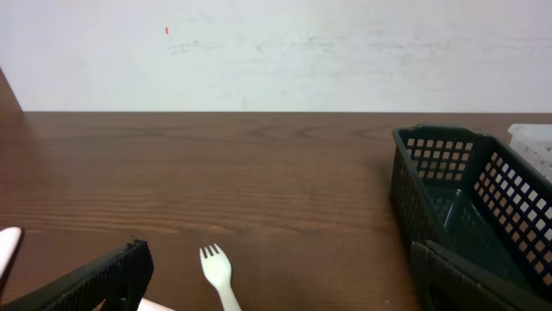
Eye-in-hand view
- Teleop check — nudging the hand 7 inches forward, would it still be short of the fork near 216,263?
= Nope
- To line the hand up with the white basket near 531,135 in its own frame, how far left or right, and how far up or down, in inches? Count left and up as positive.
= -13.2, -2.6
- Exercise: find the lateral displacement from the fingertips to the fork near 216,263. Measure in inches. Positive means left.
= 2.4
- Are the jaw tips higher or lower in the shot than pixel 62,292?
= Higher
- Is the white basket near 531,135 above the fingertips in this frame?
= Yep
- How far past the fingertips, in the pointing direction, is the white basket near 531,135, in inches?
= 10.7
